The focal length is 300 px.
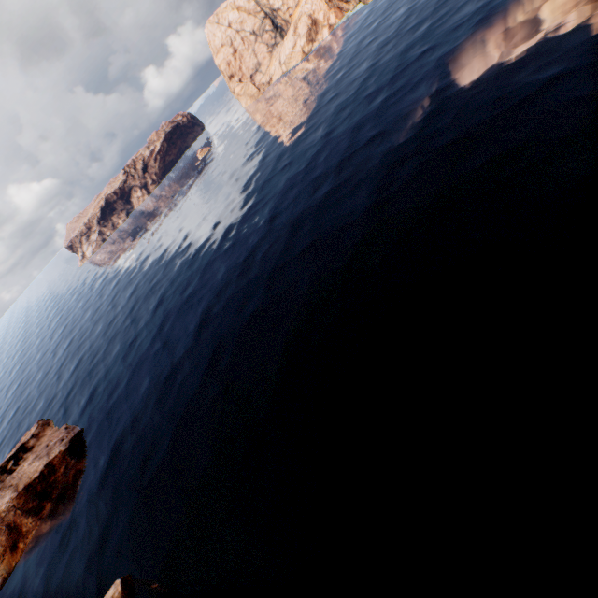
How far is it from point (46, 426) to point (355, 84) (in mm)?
88474

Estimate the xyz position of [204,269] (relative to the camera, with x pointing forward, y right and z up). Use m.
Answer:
(53.44, -16.95, 5.26)

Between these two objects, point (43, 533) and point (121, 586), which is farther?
point (43, 533)

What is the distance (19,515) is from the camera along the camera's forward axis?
3869 cm

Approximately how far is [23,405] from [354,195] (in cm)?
9397

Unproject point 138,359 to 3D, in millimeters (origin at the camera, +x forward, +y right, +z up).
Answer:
(49062, -26294, -9889)

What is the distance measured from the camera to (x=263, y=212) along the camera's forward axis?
5166 centimetres

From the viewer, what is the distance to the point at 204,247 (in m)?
59.9

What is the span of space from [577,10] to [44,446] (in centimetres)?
8984

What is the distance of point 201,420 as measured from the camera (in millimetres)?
31266

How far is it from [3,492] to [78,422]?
37.0ft

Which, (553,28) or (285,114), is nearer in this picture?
(553,28)

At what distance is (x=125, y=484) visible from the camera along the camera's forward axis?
32875mm

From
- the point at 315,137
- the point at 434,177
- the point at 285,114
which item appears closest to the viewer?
the point at 434,177

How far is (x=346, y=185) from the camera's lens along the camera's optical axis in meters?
39.9

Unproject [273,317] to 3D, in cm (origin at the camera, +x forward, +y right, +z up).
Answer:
(3356, -288, -205)

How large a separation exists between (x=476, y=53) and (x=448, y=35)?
1248 centimetres

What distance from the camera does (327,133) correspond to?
53875mm

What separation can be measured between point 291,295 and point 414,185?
1749 cm

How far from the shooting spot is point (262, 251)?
144 ft

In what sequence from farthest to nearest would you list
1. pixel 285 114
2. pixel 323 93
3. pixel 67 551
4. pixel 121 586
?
pixel 285 114 > pixel 323 93 > pixel 67 551 > pixel 121 586

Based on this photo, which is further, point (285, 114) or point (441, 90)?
point (285, 114)

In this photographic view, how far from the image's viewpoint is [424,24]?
54.7 m
